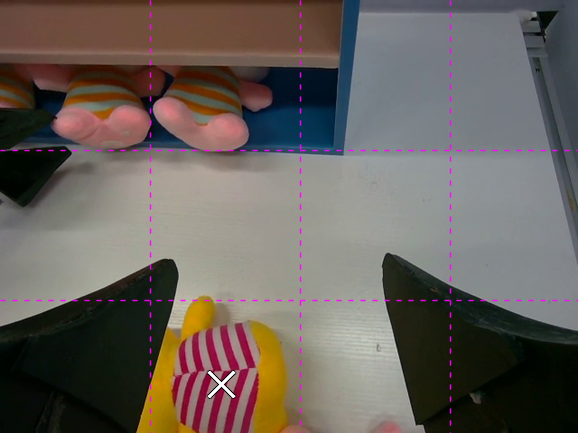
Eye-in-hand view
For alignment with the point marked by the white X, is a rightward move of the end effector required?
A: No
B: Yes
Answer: A
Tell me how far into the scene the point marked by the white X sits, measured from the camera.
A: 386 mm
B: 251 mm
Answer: B
